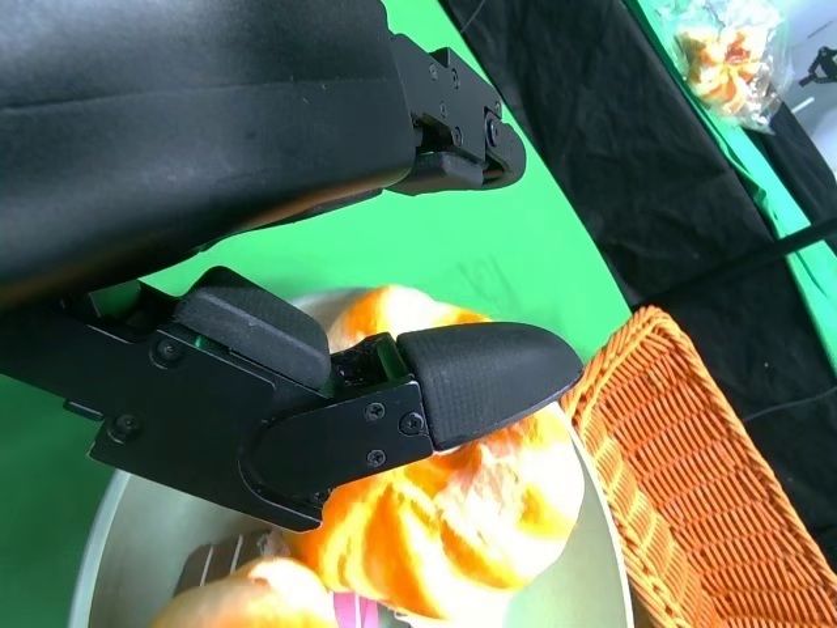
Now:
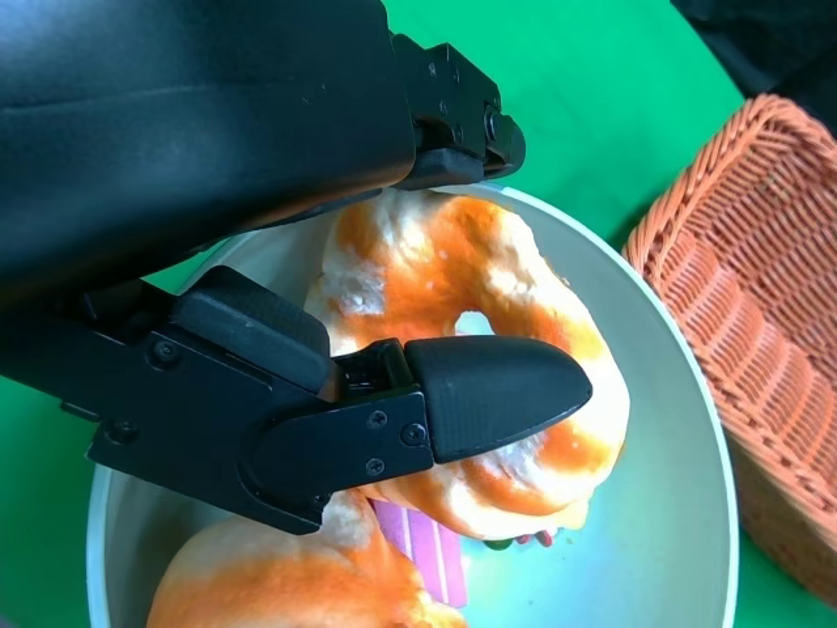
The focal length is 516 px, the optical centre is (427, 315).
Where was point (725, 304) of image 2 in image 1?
[610, 468]
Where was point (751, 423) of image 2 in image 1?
[645, 570]
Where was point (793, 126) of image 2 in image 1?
[670, 334]
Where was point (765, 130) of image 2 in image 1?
[652, 332]
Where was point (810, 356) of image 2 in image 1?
[671, 527]
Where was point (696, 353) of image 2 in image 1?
[608, 500]
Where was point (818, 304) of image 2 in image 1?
[679, 481]
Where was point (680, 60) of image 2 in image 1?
[586, 265]
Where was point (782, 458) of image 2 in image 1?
[666, 606]
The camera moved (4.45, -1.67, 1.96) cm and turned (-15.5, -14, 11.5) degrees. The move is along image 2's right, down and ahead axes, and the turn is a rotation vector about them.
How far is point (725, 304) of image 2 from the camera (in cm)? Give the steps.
In image 1: (610, 468)
Lens distortion: small
Corrected for the turn = (610, 468) rotated by (15.5, 14, -11.5) degrees = (775, 278)
Parallax in x = 775 - 725 = 50 px
Pixels from centre = 775 - 427 = 348 px
Depth = (focal length * move right - pixels from centre * move ahead) / parallax = (516 * 4.45 - 348 * 1.96) / 50 = (2296.2 - 682.08) / 50 = 1614.12 / 50 = 32.3 cm
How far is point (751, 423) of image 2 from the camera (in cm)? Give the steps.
In image 1: (645, 570)
Lens distortion: small
Corrected for the turn = (645, 570) rotated by (15.5, 14, -11.5) degrees = (824, 376)
Parallax in x = 824 - 751 = 73 px
Pixels from centre = 824 - 427 = 397 px
Depth = (focal length * move right - pixels from centre * move ahead) / parallax = (516 * 4.45 - 397 * 1.96) / 73 = (2296.2 - 778.12) / 73 = 1518.08 / 73 = 20.8 cm
